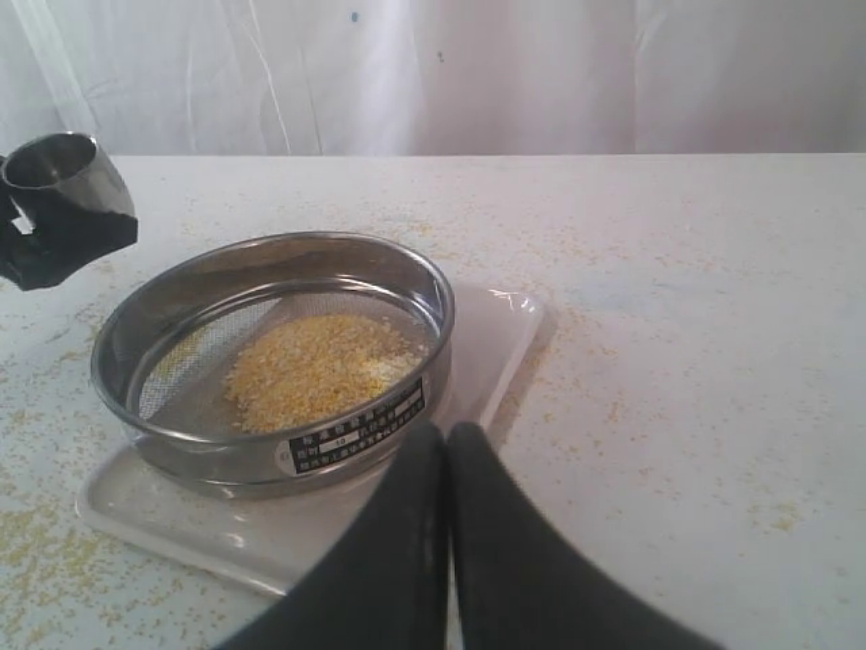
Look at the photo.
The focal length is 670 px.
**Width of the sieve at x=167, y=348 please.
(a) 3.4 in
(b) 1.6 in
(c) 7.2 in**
c

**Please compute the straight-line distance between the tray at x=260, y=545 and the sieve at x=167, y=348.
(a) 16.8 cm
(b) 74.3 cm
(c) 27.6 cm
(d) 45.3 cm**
a

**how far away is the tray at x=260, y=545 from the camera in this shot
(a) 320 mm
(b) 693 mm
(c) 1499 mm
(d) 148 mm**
a

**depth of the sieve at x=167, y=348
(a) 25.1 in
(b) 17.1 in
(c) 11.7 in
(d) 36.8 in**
b

